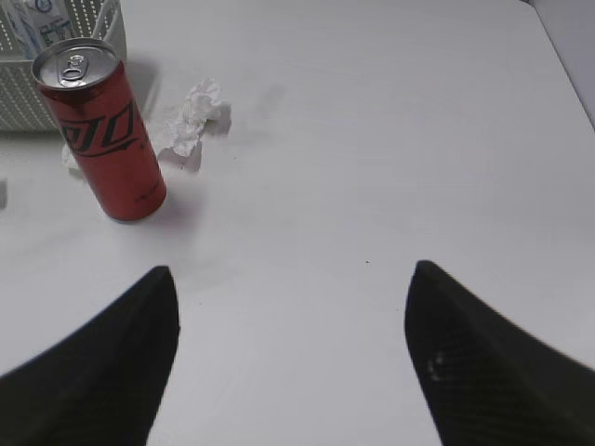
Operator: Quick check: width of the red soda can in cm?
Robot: 5.4 centimetres.
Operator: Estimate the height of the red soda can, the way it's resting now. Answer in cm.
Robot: 13.8 centimetres.
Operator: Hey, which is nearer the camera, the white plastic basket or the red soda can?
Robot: The red soda can.
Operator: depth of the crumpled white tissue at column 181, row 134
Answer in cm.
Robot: 43.3 centimetres.
